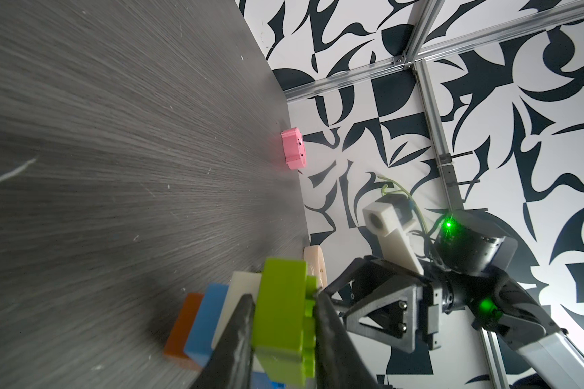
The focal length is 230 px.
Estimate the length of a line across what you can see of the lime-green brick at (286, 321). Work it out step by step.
Actual size ≈ 2.1 cm
Opposite edges: (254, 320), (314, 322)
Apparent size = √((314 - 254)² + (322 - 320)²) = 60 px
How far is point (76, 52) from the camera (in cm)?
11.8
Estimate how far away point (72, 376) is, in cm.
9.3
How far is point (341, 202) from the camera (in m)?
0.76
